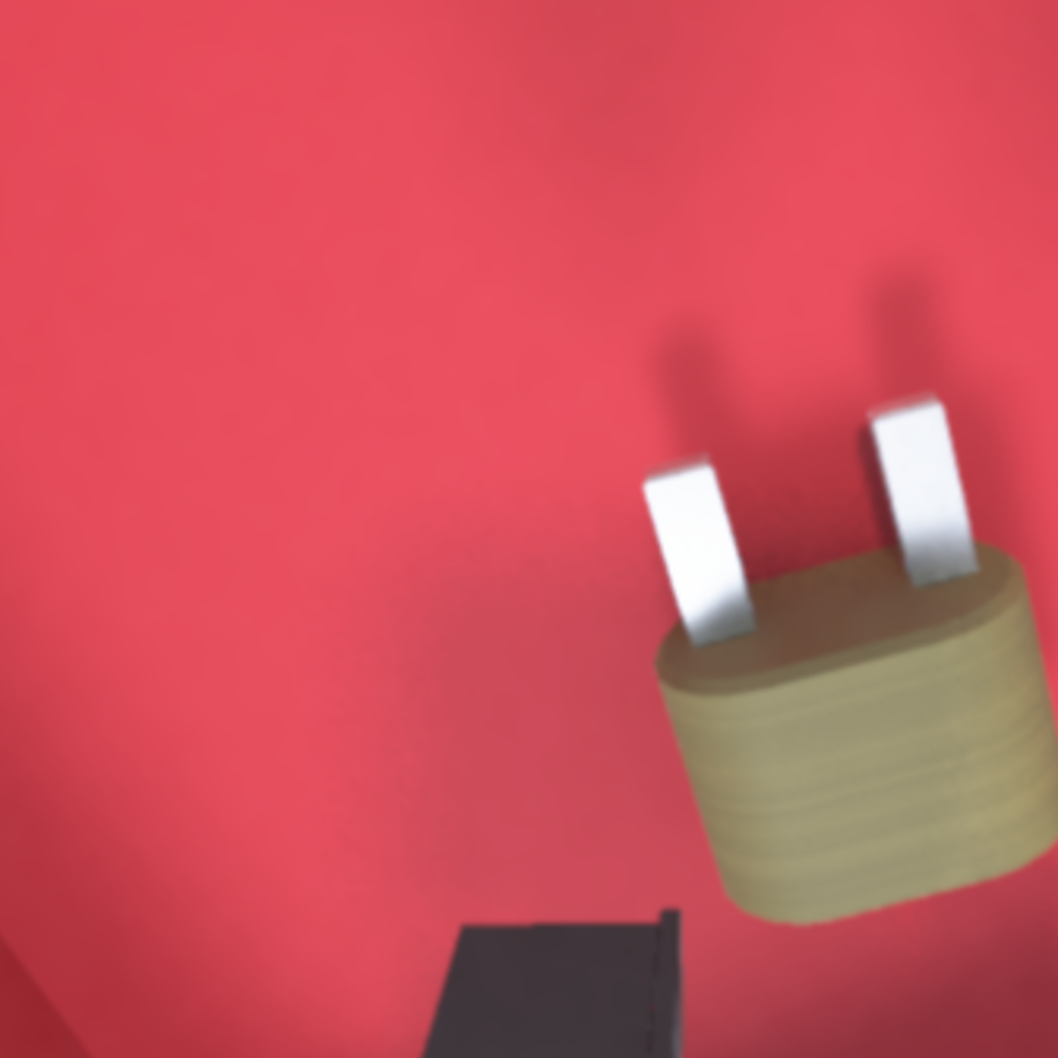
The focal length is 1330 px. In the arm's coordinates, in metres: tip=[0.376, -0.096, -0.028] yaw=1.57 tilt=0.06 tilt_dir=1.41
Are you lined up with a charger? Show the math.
Charger: at (860, 696)
Where the gripper would land: (823, 728)
Offset right in the image ~ 0.004 m
Offset up in the image ~ 0.003 m
Image right, in the arm's axes = (cos(yaw), sin(yaw)) = (cos(1.57), sin(1.57)) = (0.001, 1.000)
Image up, in the arm's axes = (-sin(yaw), cos(yaw)) = (-1.000, 0.001)
Move = offset right * image right + offset up * image up = 0.004 * (0.001, 1.000) + 0.003 * (-1.000, 0.001) = (-0.003, 0.004) m
Target = tip + move = (0.376, -0.096) + (-0.003, 0.004) = (0.373, -0.092) m
Distance to move = sqrt((-0.003)**2 + 0.004**2) = 0.005 m
Lined up (within 0.02 m)? 0.005 < 0.02, so yes
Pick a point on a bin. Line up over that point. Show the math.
Bin: at (731, 150)
Where the gripper would land: (823, 728)
Offset right in the image ~ -0.006 m
Offset up in the image ~ 0.050 m
Image right, in the arm's axes = (cos(yaw), sin(yaw)) = (cos(1.57), sin(1.57)) = (0.001, 1.000)
Image up, in the arm's axes = (-sin(yaw), cos(yaw)) = (-1.000, 0.001)
Move = offset right * image right + offset up * image up = -0.006 * (0.001, 1.000) + 0.050 * (-1.000, 0.001) = (-0.050, -0.006) m
Target = tip + move = (0.376, -0.096) + (-0.050, -0.006) = (0.326, -0.102) m
Distance to move = sqrt((-0.050)**2 + (-0.006)**2) = 0.050 m
Lined up before moving (within 0.02 m)? 0.050 >= 0.02, so no
